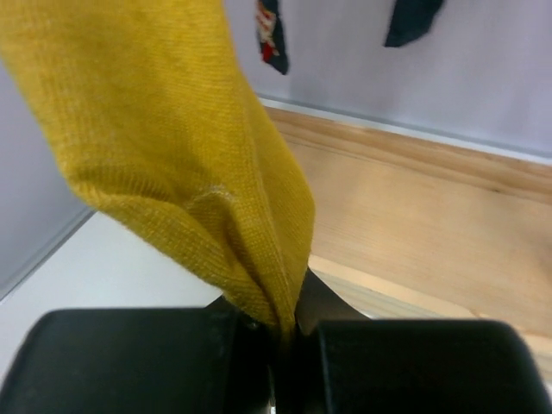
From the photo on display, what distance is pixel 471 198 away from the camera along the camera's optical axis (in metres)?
0.429

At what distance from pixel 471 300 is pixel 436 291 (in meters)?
0.034

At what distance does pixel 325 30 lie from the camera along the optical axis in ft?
1.701

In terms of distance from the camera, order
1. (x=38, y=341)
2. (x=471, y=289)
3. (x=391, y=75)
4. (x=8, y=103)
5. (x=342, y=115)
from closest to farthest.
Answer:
(x=38, y=341)
(x=471, y=289)
(x=8, y=103)
(x=391, y=75)
(x=342, y=115)

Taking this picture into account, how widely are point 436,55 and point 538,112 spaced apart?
0.163 meters

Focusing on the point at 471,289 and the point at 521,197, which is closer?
the point at 471,289

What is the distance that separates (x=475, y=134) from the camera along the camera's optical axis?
0.530m

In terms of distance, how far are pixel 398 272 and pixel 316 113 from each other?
1.065 ft

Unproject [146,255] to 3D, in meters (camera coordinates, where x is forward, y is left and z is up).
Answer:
(0.416, 0.166, -0.060)

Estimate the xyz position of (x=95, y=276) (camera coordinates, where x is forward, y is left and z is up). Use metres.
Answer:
(0.402, 0.223, -0.083)

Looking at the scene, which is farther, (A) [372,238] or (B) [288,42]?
(B) [288,42]

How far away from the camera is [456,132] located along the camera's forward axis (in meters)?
0.541

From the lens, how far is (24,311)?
379 millimetres

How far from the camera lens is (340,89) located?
0.578 metres

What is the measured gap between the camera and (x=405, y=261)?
37.9cm

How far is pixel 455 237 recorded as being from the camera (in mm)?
394

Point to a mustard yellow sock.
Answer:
(173, 129)

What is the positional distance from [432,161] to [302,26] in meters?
0.294
